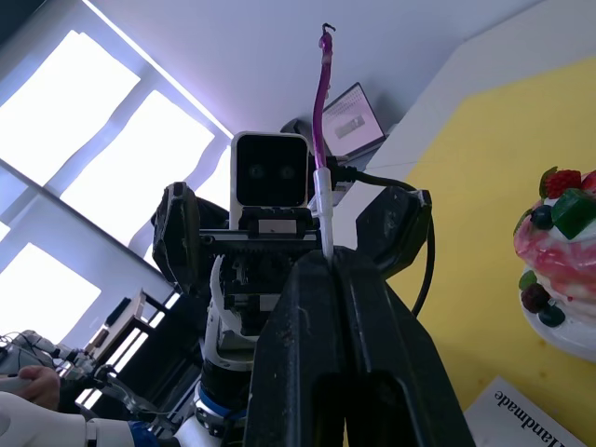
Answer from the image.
how far between the surface at (526,413) and the surface at (213,433)
No need to be exact. Don't use digits.
Two hundred forty-two millimetres
Find the distance between the surface at (390,319) and the camera. No need to be exact. Don't use digits.
Sixty-seven millimetres
Range to the surface at (213,433)? No need to be exact. Don't use digits.
Three hundred twelve millimetres
Is it the case that the surface at (250,329) is closer to the camera than the surface at (575,186)?
Yes
Does the camera see the surface at (583,291) from a shorter distance than the surface at (147,426)?
Yes
What is the depth value of the surface at (526,413)? No need to be exact. Don't use digits.
Two hundred fourteen millimetres
Between the surface at (147,426) and the surface at (575,186), how far is it? No need to be exact. Don't use digits.
Three hundred ninety-four millimetres
What is the Euclidean distance between the surface at (250,329) and the surface at (390,319)? No need to be exact. Don't use digits.
One hundred fourteen millimetres
